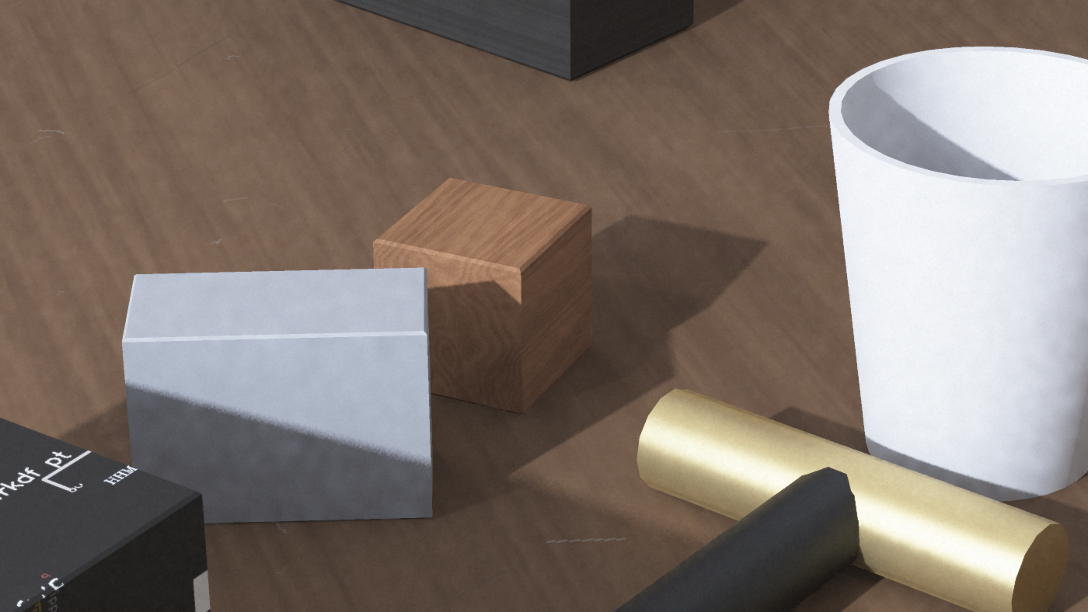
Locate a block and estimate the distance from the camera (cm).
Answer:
(498,288), 82.3 cm

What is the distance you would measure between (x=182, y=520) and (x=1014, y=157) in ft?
0.989

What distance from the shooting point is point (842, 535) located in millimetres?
748

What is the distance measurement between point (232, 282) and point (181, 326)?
0.026 meters

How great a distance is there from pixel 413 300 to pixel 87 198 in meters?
0.215

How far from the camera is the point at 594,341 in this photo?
87.6cm

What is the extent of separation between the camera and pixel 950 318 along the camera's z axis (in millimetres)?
767

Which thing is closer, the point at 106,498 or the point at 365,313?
the point at 106,498

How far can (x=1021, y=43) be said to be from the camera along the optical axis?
1.066m

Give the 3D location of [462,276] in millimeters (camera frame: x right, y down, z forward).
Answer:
(-22, -8, 827)

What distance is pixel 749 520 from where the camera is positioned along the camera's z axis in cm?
74.2

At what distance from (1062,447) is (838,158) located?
9.5cm

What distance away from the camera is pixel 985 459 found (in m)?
0.789

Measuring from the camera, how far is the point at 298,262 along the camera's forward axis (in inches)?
36.31

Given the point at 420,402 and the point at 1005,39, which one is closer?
the point at 420,402

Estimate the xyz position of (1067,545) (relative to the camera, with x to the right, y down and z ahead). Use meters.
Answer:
(0.126, 0.058, 0.747)

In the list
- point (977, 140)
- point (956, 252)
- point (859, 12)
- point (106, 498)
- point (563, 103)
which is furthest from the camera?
point (859, 12)

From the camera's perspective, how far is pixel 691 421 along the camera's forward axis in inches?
30.88
